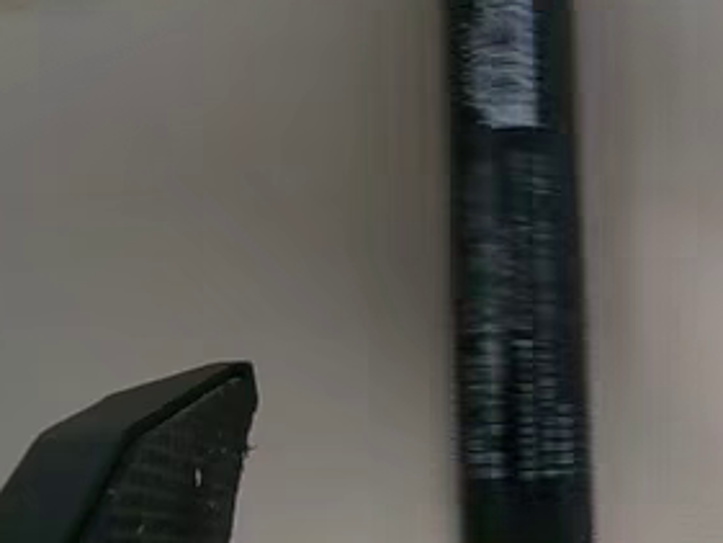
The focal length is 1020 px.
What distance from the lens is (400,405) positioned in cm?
14.3

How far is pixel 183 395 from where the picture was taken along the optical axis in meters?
0.088

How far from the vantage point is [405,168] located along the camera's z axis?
0.147m

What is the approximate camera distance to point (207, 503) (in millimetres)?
90

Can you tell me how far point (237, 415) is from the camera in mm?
99

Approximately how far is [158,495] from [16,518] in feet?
0.039

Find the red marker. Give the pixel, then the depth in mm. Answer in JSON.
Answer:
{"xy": [518, 322], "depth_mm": 135}

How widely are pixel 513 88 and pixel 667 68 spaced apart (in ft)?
0.079

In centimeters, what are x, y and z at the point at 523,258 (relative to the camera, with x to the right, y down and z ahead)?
(2.2, -0.2, 13.5)

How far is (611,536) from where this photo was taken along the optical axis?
0.137m

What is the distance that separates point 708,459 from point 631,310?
23 mm

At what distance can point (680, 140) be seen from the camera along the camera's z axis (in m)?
0.140

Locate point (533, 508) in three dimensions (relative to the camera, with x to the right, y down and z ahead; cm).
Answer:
(2.3, 3.2, 13.3)

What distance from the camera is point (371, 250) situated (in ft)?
0.479

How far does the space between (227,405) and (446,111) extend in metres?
0.064
